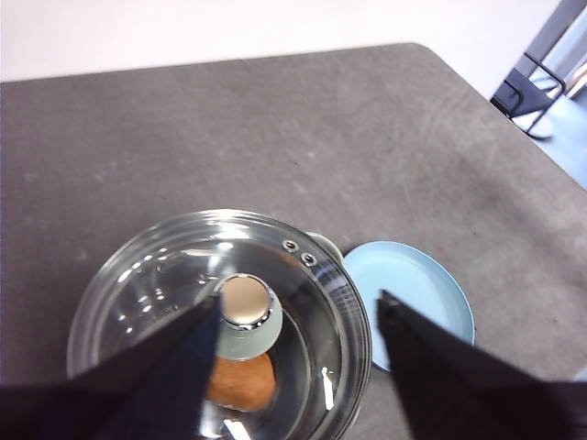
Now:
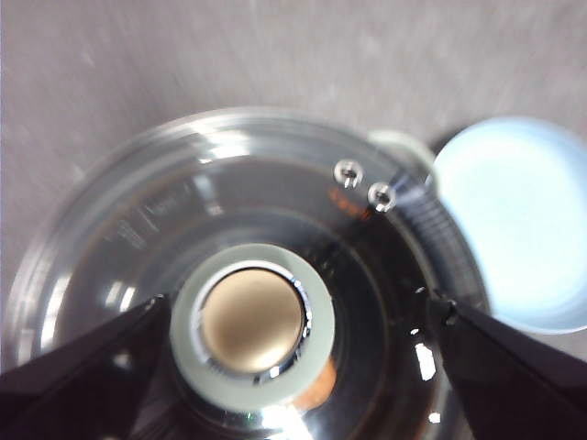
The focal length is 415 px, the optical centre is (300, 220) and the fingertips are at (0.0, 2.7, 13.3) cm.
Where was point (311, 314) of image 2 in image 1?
[272, 306]
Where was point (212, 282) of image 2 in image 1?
[223, 281]
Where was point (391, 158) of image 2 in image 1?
[315, 242]
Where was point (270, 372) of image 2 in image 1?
[248, 327]
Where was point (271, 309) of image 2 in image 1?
[252, 297]
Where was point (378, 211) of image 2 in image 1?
[307, 265]
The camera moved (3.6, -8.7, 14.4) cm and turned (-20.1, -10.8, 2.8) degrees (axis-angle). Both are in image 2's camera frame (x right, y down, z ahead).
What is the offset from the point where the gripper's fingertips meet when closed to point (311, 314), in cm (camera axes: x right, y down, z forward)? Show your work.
Same point in image 1: (272, 306)
Lens distortion: small
Without the rotation = (272, 306) rotated by (20.1, 10.8, -2.8) degrees = (352, 158)
Disparity in y = 158 - 314 = -156 px
Pixels from centre = 158 - 220 = -62 px
Depth = (focal length · move down - pixels from centre · move ahead) / disparity = (415 · (-8.7) - (-62) · 14.4) / (-156) = (-3610.5 - (-892.8)) / (-156) = -2717.7 / (-156) = 17.4 cm
Right of the camera = (x - centre x) · depth / focal length = (311 - 300) · 17.4 / 415 = 0.5 cm
Down from the camera = (y - centre y) · depth / focal length = (314 - 220) · 17.4 / 415 = 3.9 cm
Offset = (right, down, depth) - fingertips = (0.5, 3.9, 17.4) - (0.0, 2.7, 13.3) = (0.5, 1.2, 4.1) cm
If I closed now, would that point be between the fingertips? no
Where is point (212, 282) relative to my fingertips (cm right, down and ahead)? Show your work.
Same point in image 1: (223, 281)
Lens distortion: small
Without the rotation = (223, 281) rotated by (20.1, 10.8, -2.8) degrees = (302, 135)
Disparity in y = 135 - 282 = -147 px
Pixels from centre = 135 - 220 = -85 px
Depth = (focal length · move down - pixels from centre · move ahead) / disparity = (415 · (-8.7) - (-85) · 14.4) / (-147) = (-3610.5 - (-1224)) / (-147) = -2386.5 / (-147) = 16.2 cm
Right of the camera = (x - centre x) · depth / focal length = (212 - 300) · 16.2 / 415 = -3.4 cm
Down from the camera = (y - centre y) · depth / focal length = (282 - 220) · 16.2 / 415 = 2.4 cm
Offset = (right, down, depth) - fingertips = (-3.4, 2.4, 16.2) - (0.0, 2.7, 13.3) = (-3.4, -0.3, 2.9) cm
If I closed now, would that point be between the fingertips? no
